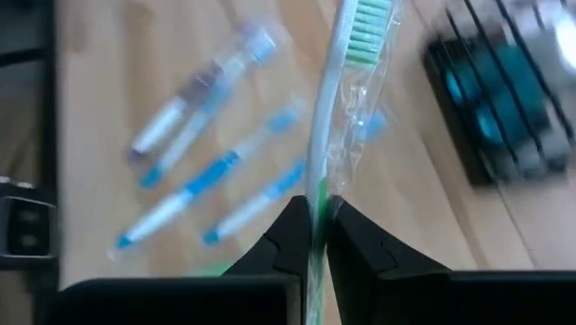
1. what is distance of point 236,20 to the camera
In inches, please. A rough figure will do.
13 inches.
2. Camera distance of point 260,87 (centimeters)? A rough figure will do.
29 centimeters.
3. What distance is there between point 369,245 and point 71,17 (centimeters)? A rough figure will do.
40 centimeters.
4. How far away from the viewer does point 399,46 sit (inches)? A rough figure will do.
12 inches.
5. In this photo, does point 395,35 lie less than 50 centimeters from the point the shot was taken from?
Yes.
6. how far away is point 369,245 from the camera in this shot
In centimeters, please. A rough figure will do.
7 centimeters.
